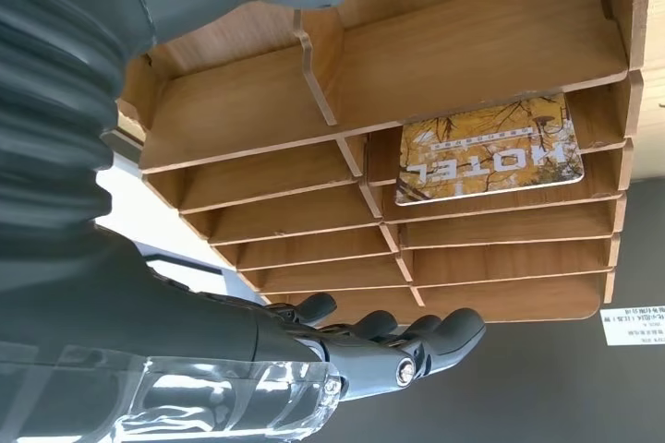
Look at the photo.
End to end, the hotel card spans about 52 mm.
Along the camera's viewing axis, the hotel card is 119 mm out.
